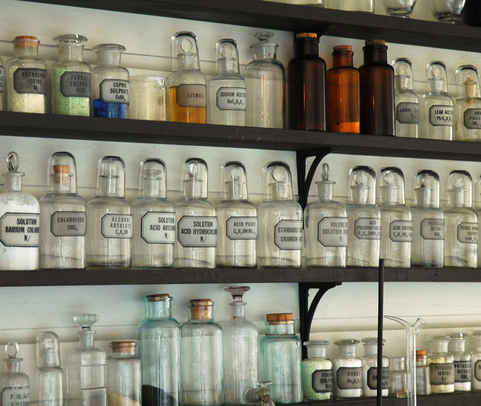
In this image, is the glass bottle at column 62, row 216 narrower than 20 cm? yes
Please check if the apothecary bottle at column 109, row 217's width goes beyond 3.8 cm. yes
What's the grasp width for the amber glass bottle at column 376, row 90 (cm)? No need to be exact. 7 cm
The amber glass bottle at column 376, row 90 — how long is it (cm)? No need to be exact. 21 cm
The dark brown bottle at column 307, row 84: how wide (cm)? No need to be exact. 8 cm
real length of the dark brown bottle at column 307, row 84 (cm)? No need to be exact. 21 cm
